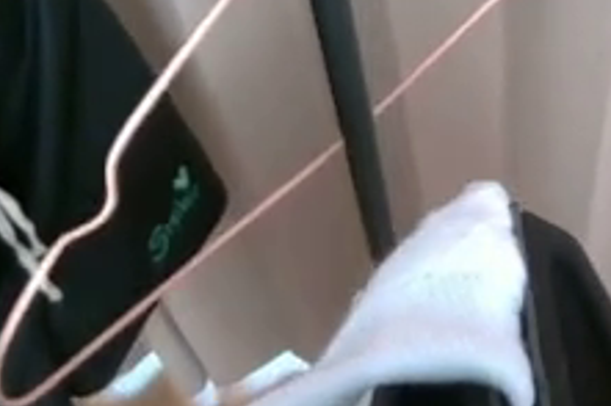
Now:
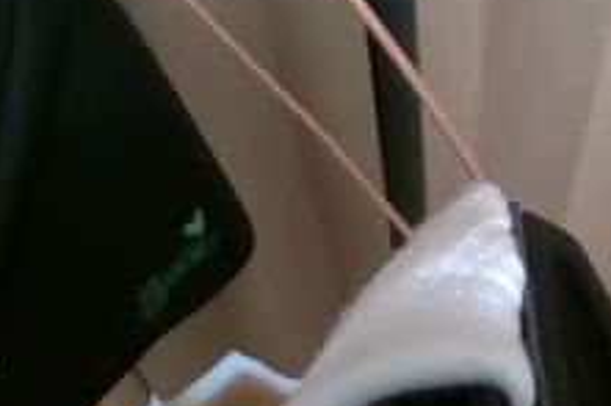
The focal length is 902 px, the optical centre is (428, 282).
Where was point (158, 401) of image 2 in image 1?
[214, 386]
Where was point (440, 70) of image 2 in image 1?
[464, 87]
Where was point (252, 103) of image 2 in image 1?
[299, 112]
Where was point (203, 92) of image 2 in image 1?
[255, 101]
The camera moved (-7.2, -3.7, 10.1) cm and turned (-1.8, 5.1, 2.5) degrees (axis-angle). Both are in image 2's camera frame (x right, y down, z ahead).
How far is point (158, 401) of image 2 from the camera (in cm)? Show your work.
Match in image 1: (214, 386)
Lens distortion: small
Without the rotation = (214, 386) rotated by (1.8, -5.1, -2.5) degrees = (132, 371)
Parallax in y = 371 - 401 = -30 px
Pixels from centre = 371 - 282 = 89 px
Depth = (focal length * move down - pixels from centre * move ahead) / parallax = (902 * (-3.7) - 89 * 10.1) / (-30) = (-3337.4 - 898.9) / (-30) = -4236.3 / (-30) = 141.2 cm
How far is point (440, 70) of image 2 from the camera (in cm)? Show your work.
Match in image 1: (464, 87)
Lens distortion: small
Without the rotation = (464, 87) rotated by (1.8, -5.1, -2.5) degrees = (374, 57)
Parallax in x = 374 - 440 = -66 px
Pixels from centre = 374 - 428 = -54 px
Depth = (focal length * move right - pixels from centre * move ahead) / parallax = (902 * (-7.2) - (-54) * 10.1) / (-66) = (-6494.4 - (-545.4)) / (-66) = -5949 / (-66) = 90.1 cm
